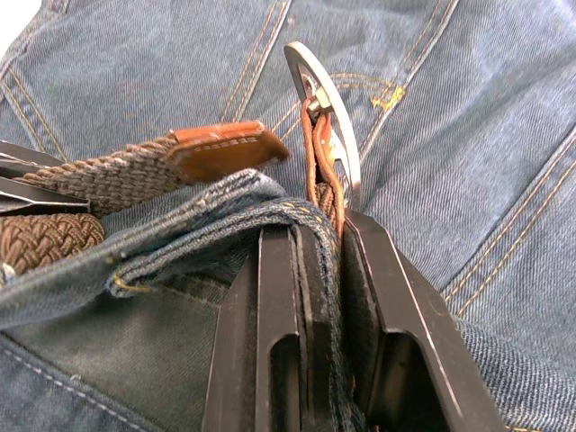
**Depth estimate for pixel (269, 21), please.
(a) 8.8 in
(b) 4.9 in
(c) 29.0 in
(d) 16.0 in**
(a) 8.8 in

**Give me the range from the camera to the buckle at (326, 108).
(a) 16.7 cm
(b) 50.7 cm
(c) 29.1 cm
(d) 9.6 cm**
(d) 9.6 cm

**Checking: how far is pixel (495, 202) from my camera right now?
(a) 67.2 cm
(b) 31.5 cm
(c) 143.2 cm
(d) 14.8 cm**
(d) 14.8 cm

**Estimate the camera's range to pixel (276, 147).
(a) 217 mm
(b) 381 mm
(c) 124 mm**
(c) 124 mm

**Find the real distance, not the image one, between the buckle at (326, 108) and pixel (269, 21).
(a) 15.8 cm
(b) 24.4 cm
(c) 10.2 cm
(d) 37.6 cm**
(a) 15.8 cm

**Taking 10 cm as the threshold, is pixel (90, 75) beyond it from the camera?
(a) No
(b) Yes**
(b) Yes

